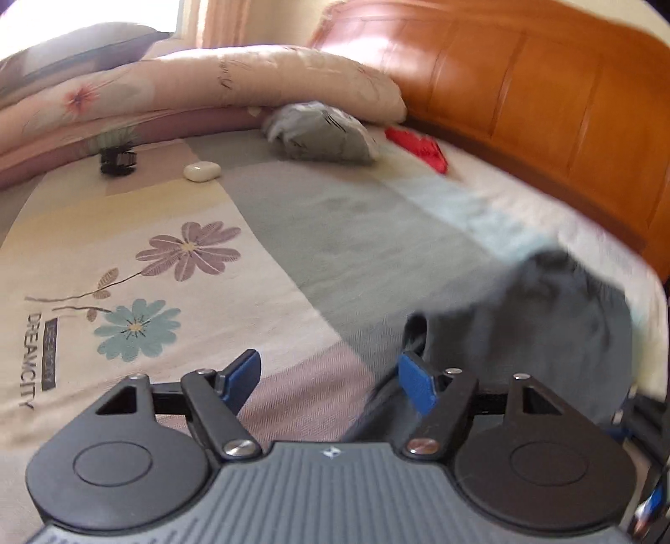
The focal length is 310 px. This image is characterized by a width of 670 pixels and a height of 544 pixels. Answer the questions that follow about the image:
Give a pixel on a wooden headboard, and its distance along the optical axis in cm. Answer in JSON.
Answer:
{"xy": [545, 96], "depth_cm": 57.8}

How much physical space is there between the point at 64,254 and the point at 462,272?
17.07 inches

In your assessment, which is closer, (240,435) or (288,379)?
(240,435)

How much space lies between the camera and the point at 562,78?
52.0 cm

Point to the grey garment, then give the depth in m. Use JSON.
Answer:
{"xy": [545, 327], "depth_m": 0.249}

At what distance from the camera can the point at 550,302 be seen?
10.87 inches

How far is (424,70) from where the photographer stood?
859 millimetres

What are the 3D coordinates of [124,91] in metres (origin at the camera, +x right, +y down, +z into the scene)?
(-0.416, -0.383, 0.434)

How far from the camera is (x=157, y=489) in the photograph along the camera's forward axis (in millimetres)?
43

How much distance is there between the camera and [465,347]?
0.211 m

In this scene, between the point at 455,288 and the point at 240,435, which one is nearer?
the point at 240,435

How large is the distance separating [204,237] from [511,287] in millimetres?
316

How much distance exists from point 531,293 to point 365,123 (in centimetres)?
76.1

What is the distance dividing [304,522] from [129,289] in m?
0.259

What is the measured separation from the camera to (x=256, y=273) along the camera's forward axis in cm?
26.9

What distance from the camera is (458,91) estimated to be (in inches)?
30.95

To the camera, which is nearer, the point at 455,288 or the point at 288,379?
the point at 288,379

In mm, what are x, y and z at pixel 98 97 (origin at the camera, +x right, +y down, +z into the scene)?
(-464, -367, 405)

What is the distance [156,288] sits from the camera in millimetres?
239
